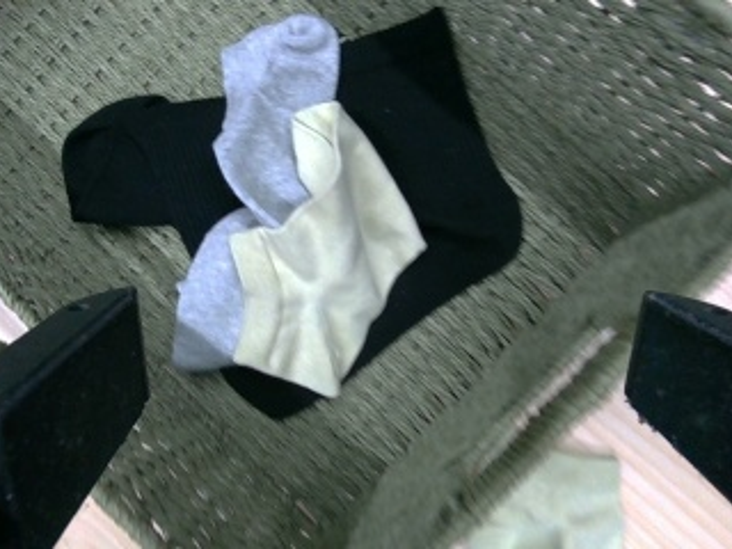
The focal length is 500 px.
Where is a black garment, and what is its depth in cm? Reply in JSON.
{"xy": [158, 186], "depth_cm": 27.5}
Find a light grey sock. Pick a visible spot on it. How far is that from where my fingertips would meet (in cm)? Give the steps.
Where the fingertips would meet: pixel (381, 303), depth ≈ 11.2 cm
Light grey sock: pixel (209, 291), depth ≈ 25.1 cm
Ahead = object depth - fingertip depth = 25.1 - 11.2 = 13.9 cm
Right of the fingertips ≈ -7.6 cm
Down from the fingertips ≈ 0.2 cm
Total distance = √(ahead² + right² + down²) = √(13.9² + (-7.6)² + 0.2²) = 15.8 cm
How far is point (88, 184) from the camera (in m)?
0.273
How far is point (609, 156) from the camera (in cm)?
25.6
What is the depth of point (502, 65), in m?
0.263
